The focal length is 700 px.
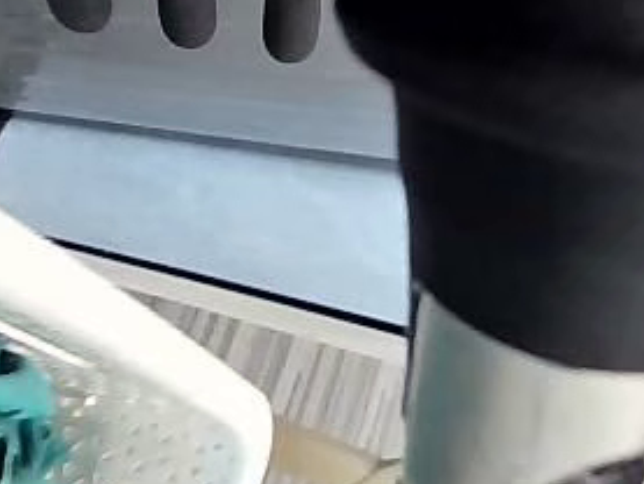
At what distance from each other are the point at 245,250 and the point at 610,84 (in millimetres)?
525

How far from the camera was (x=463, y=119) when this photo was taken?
0.229 ft

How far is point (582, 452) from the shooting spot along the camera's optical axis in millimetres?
97

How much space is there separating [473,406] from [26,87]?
631 millimetres

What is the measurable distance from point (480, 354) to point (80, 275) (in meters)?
0.19

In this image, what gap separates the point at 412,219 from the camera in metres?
0.09

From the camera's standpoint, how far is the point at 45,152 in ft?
2.23

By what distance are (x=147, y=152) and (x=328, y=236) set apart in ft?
0.67

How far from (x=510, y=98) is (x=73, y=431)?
30.6 cm

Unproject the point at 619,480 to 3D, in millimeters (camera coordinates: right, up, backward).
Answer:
(39, -31, -102)

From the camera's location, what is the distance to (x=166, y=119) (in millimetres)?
614

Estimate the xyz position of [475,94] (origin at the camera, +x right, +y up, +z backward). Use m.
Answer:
(0.014, 0.014, -0.066)

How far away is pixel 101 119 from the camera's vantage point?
664 mm

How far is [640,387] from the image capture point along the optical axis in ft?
0.29

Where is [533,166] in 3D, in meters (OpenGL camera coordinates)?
(0.021, 0.008, -0.071)

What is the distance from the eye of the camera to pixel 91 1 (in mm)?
159

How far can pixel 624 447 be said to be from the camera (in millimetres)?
97

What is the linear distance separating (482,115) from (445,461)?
2.39 inches
